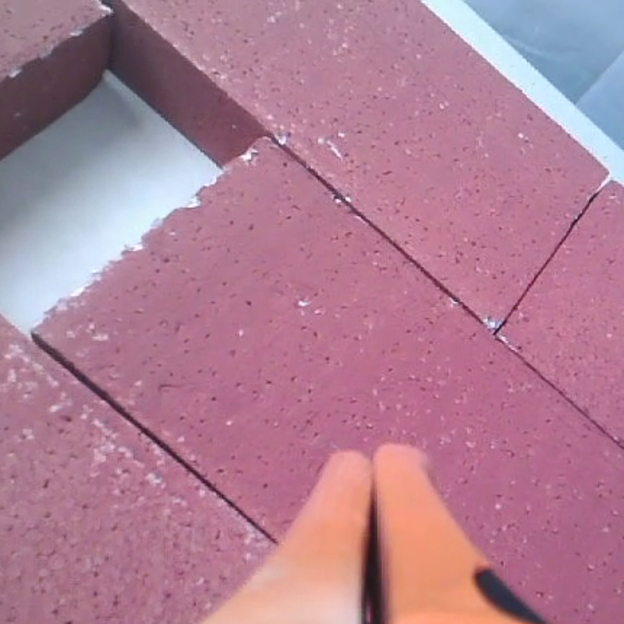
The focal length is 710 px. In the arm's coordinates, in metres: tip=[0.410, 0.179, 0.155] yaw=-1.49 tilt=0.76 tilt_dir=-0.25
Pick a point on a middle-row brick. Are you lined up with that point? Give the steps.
Middle-row brick: pixel (354, 373)
Spot straight below the gripper: (253, 539)
Gap right in the picture ≈ 0.034 m
Gap up in the picture ≈ 0.060 m
Picture right, in the arm's axes = (cos(yaw), sin(yaw)) = (cos(-1.49), sin(-1.49)) = (0.081, -0.997)
Picture up, in the arm's axes = (-sin(yaw), cos(yaw)) = (0.997, 0.081)
Move = gap right × picture right + gap up × picture up = 0.034 × (0.081, -0.997) + 0.060 × (0.997, 0.081) = (0.063, -0.029) m
New position = tip + move = (0.410, 0.179) + (0.063, -0.029) = (0.473, 0.150) m
Distance to move = √(0.063² + (-0.029)²) = 0.069 m
Lined up (within 0.02 m)? 0.069 ≥ 0.02, so no
